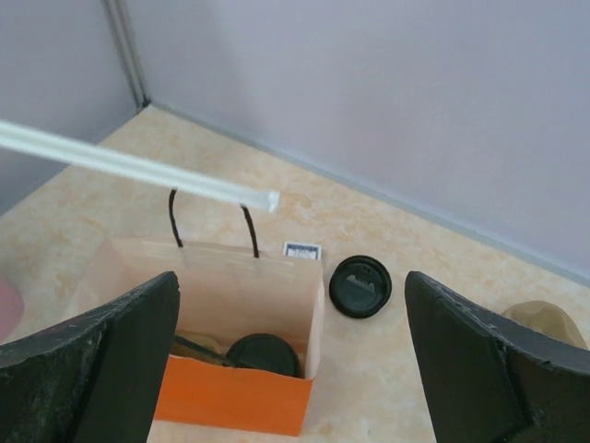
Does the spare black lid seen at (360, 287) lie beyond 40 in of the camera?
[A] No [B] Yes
A
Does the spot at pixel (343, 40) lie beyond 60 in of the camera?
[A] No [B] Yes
A
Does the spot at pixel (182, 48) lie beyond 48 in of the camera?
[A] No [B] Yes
A
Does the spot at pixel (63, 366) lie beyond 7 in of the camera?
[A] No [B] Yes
A
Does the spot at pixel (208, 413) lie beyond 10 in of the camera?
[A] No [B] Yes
B
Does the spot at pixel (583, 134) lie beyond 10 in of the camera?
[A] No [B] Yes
B
